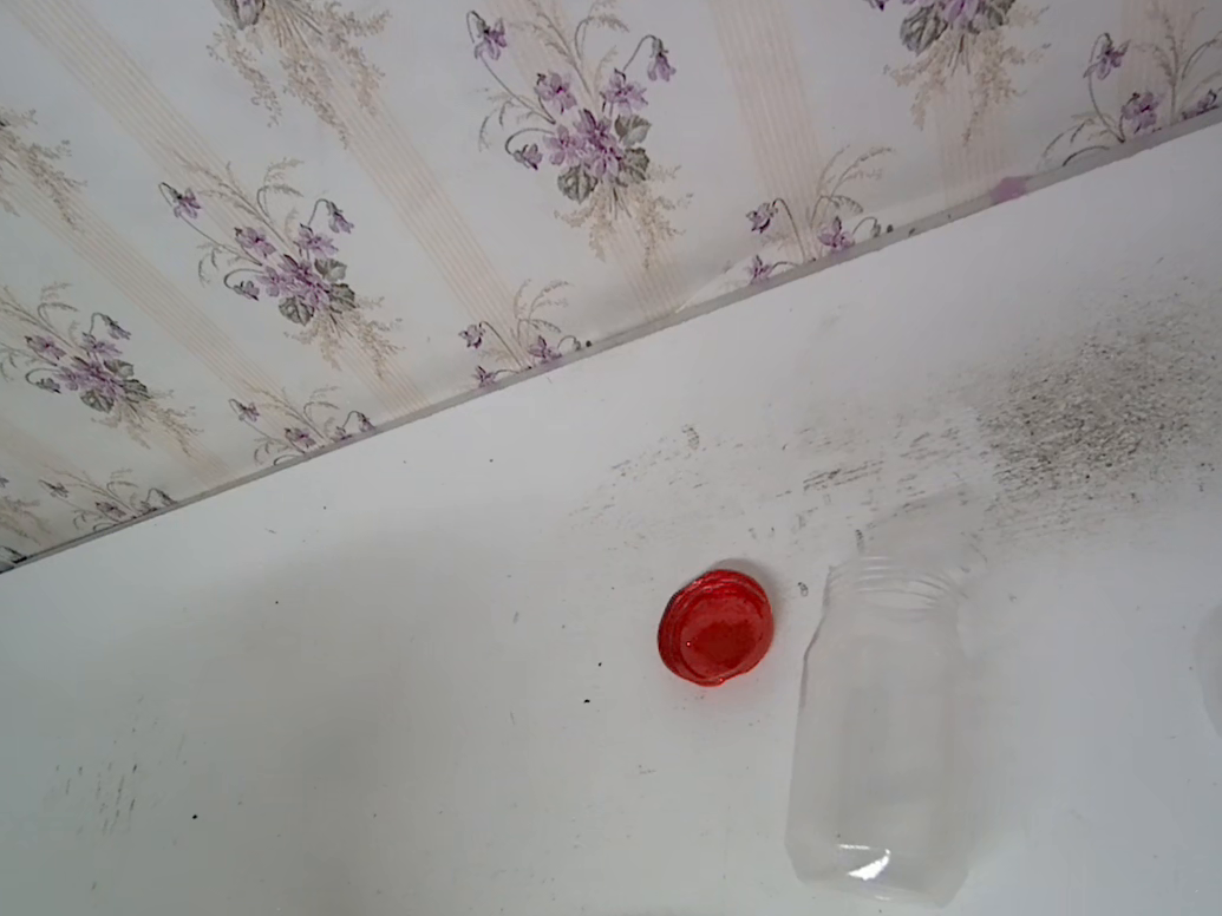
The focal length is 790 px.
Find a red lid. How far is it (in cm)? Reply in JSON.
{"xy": [717, 627], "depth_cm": 44.0}
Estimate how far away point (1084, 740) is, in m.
0.349
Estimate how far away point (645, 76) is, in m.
0.465
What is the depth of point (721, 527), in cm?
47.3
